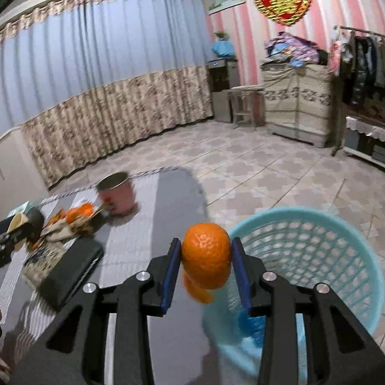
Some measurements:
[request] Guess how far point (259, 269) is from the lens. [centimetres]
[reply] 8.0 cm.
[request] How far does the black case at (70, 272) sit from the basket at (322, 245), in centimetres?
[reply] Close to 42.9 cm.
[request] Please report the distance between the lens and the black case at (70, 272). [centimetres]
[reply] Roughly 23.2 cm from the viewpoint.
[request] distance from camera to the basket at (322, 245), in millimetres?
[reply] 245 mm.
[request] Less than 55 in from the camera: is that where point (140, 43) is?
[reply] nope
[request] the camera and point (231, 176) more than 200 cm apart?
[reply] nope
